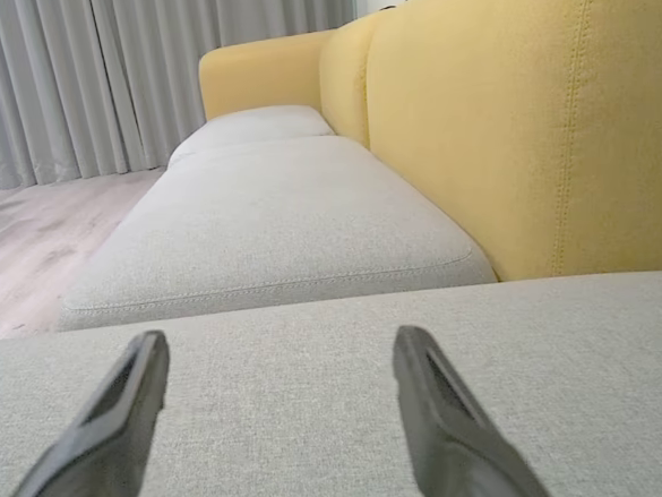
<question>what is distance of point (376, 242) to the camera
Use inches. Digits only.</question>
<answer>27.8</answer>
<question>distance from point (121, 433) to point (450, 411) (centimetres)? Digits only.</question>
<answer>5.0</answer>
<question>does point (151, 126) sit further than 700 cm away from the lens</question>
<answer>No</answer>
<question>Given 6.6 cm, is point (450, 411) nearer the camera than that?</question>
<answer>No</answer>
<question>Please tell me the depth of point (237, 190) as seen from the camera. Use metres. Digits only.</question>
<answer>0.976</answer>
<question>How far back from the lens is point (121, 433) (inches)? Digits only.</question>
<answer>3.1</answer>
